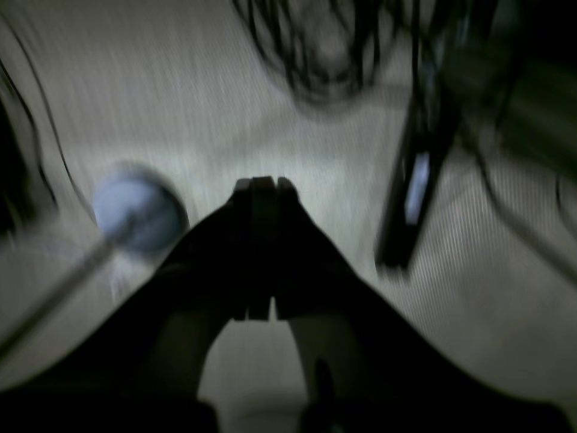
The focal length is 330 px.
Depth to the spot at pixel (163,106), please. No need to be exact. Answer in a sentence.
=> From the lens, the spot at pixel (163,106) is about 29 cm away.
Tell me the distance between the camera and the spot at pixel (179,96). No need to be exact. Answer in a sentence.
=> The camera is separated from the spot at pixel (179,96) by 28 cm.
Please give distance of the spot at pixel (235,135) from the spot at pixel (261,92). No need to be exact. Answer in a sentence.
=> A straight line from the spot at pixel (235,135) to the spot at pixel (261,92) would be 4 cm long.
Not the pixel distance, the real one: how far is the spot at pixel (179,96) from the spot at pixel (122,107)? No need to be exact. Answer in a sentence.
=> Measured point to point, the spot at pixel (179,96) and the spot at pixel (122,107) are 6 cm apart.
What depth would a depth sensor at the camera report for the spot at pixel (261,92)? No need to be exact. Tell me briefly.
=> The spot at pixel (261,92) sits 28 cm from the camera.
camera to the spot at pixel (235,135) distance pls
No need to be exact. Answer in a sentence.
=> The distance between the lens and the spot at pixel (235,135) is 29 cm.
